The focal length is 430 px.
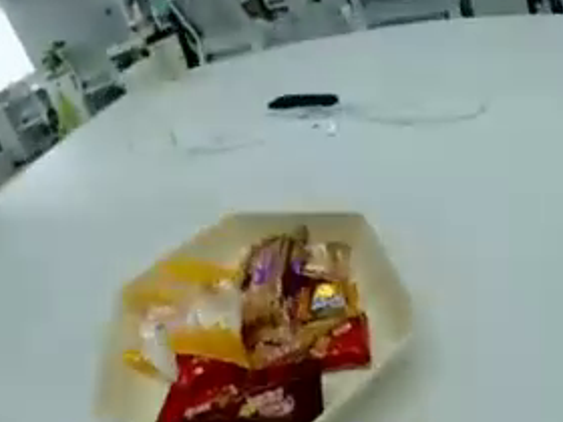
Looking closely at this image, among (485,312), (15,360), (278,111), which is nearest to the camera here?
(485,312)

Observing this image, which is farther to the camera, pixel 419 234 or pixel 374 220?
pixel 374 220

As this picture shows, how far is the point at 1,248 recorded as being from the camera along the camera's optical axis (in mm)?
529

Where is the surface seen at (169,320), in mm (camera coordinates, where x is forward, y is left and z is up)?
(279, 75, -76)

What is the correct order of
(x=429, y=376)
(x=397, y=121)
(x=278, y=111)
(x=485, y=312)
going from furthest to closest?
(x=278, y=111)
(x=397, y=121)
(x=485, y=312)
(x=429, y=376)

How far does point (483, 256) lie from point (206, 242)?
22.0 centimetres

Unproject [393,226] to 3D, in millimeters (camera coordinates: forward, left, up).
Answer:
(345, -93, -11)

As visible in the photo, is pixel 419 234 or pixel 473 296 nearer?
pixel 473 296

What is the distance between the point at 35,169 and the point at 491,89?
894mm

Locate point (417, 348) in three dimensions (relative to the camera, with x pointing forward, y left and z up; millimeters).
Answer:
(240, -86, -79)

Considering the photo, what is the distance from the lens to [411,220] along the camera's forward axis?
0.345 m

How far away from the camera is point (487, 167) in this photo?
0.375 metres

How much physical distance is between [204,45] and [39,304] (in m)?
2.011

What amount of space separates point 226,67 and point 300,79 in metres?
0.362

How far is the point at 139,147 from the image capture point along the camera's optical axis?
0.705m

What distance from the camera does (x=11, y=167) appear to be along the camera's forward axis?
13.239 ft

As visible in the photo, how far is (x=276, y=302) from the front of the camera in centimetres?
25.5

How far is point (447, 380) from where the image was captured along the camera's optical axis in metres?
0.217

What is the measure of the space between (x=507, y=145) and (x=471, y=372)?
0.270 metres

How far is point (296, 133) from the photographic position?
552 mm

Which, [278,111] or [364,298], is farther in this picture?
[278,111]

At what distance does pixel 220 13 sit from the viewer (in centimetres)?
204.4

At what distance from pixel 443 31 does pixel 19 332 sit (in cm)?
92.7
